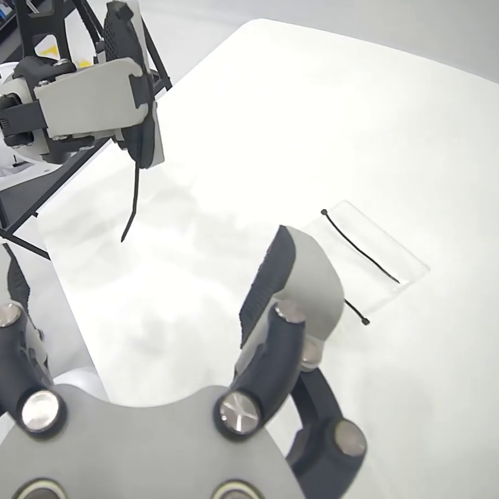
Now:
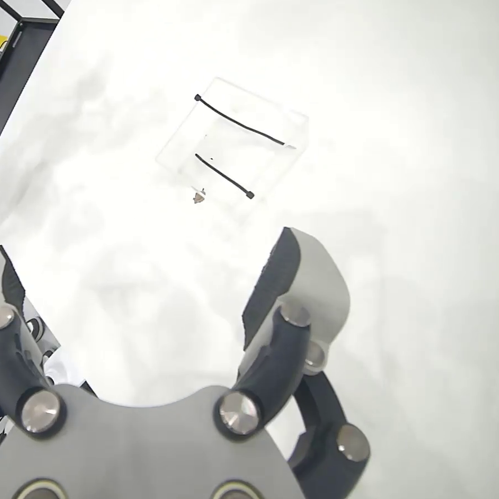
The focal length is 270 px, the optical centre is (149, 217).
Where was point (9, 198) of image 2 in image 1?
[83, 223]
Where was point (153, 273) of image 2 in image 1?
[226, 354]
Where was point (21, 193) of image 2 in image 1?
[99, 223]
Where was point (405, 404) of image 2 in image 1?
out of view
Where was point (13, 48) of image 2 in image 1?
hidden
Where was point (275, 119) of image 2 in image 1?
[384, 248]
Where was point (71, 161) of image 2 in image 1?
[160, 212]
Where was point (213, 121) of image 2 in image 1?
[318, 227]
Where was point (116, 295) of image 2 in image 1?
[180, 363]
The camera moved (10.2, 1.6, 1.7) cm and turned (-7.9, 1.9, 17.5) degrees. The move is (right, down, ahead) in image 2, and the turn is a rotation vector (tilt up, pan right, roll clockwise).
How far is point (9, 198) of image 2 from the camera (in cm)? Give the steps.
Same point in image 1: (83, 223)
Lens distortion: small
With the camera's turn undone = (83, 223) rotated by (7.9, -1.9, -17.5) degrees = (73, 207)
Parallax in x = 73 - 9 = 64 px
Pixels from centre = 73 - 149 = -76 px
Depth = (focal length * move right - pixels from centre * move ahead) / parallax = (270 * 10.2 - (-76) * 1.7) / 64 = (2754 - (-129.2)) / 64 = 2883.2 / 64 = 45.0 cm
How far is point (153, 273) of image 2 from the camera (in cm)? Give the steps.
Same point in image 1: (226, 354)
Lens distortion: small
With the camera's turn undone = (226, 354) rotated by (7.9, -1.9, -17.5) degrees = (243, 284)
Parallax in x = 243 - 153 = 90 px
Pixels from centre = 243 - 149 = 94 px
Depth = (focal length * move right - pixels from centre * move ahead) / parallax = (270 * 10.2 - 94 * 1.7) / 90 = (2754 - 159.8) / 90 = 2594.2 / 90 = 28.8 cm
